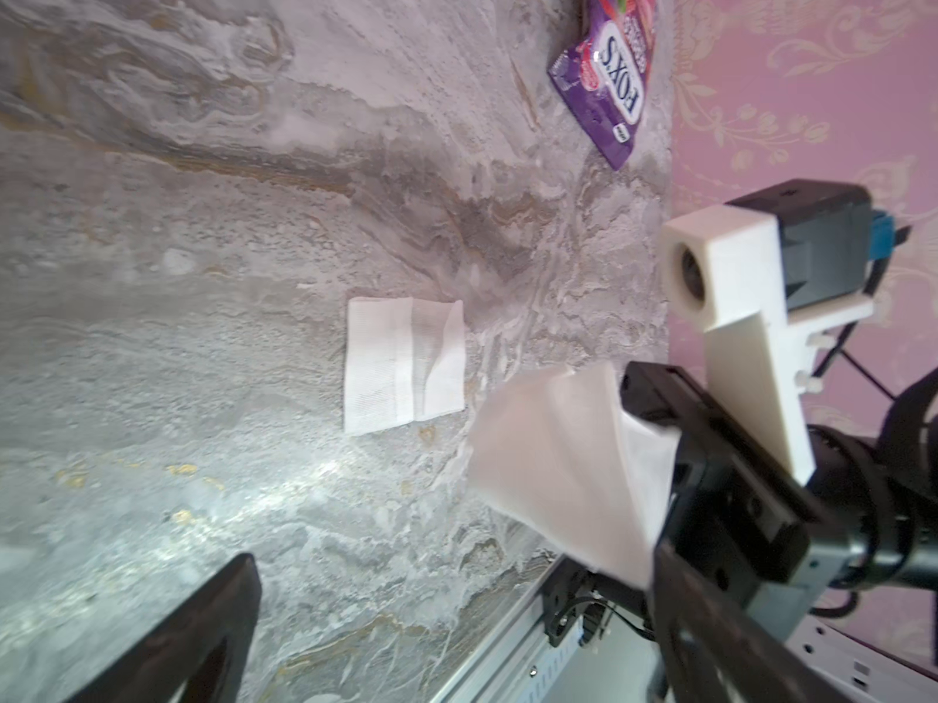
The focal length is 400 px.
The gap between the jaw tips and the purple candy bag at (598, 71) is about 15 inches.
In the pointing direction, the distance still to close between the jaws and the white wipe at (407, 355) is 6 inches.
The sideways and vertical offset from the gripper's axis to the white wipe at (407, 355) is 1 inch left and 1 inch down.
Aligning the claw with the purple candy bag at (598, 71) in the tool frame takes 5 inches right and 5 inches up.
